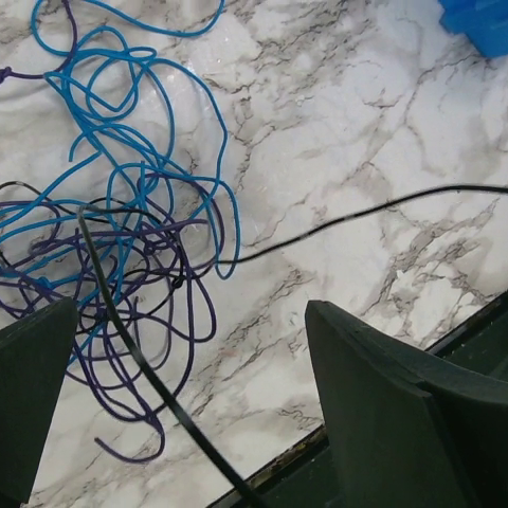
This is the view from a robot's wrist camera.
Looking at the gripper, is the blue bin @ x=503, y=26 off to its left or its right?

right

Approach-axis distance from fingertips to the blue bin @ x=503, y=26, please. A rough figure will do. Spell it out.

two hundred six millimetres

